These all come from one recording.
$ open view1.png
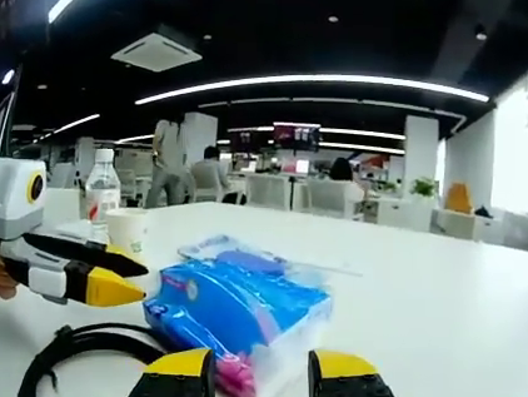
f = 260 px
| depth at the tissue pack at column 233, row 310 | 0.6 ft |
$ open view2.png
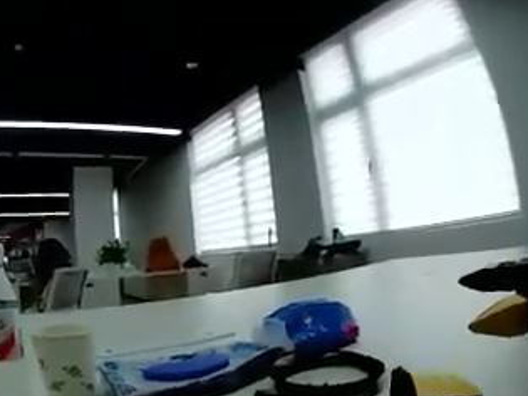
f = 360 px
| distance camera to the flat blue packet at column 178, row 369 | 1.2 ft |
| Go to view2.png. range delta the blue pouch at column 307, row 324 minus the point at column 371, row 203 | -7.5 ft |
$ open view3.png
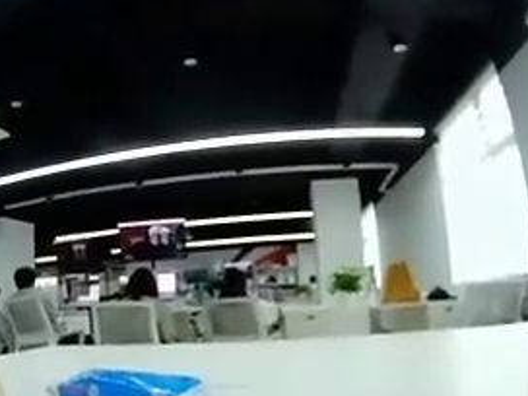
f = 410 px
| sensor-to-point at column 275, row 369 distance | 2.4 ft |
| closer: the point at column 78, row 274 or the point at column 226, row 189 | the point at column 78, row 274 |
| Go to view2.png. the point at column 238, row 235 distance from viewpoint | 13.5 ft |
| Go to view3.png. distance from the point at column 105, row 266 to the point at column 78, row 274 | 1.1 ft |
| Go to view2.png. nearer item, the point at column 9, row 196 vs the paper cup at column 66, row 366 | the paper cup at column 66, row 366 |
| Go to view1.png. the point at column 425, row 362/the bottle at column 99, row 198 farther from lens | the bottle at column 99, row 198 |
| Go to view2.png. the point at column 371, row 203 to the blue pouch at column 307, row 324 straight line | 8.0 ft |
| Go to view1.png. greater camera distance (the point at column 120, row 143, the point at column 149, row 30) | the point at column 120, row 143 |
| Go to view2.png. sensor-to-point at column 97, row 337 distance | 2.0 ft |
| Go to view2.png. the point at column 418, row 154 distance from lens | 8.1 ft |
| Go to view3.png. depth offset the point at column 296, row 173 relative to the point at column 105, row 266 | 2.5 ft |
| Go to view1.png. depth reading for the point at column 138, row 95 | 14.2 ft |
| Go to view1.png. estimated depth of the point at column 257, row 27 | 8.7 ft |
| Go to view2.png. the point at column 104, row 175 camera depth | 15.5 ft |
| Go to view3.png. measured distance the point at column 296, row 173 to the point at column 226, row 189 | 2.9 ft |
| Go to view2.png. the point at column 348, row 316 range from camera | 1.7 ft |
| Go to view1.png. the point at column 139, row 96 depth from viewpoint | 14.2 ft |
